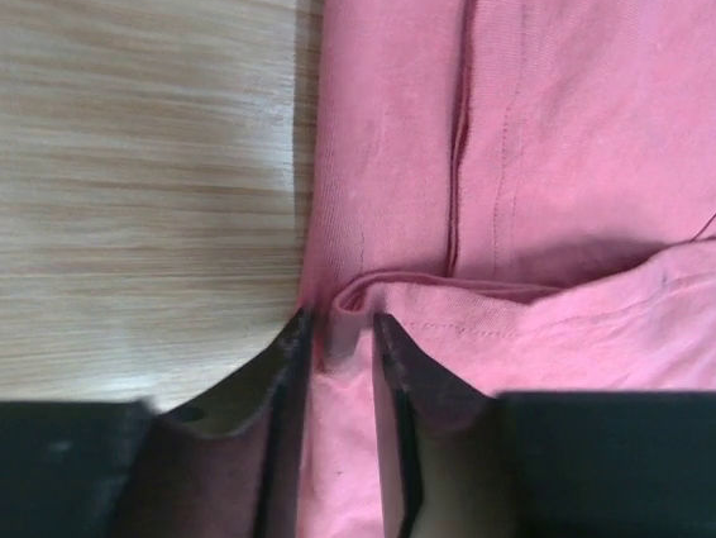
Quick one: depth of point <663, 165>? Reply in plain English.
Maybe 18.5 centimetres.
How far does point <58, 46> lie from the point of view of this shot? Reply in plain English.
Roughly 9.3 centimetres from the viewpoint.
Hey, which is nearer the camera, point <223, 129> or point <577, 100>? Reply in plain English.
Should be point <223, 129>.
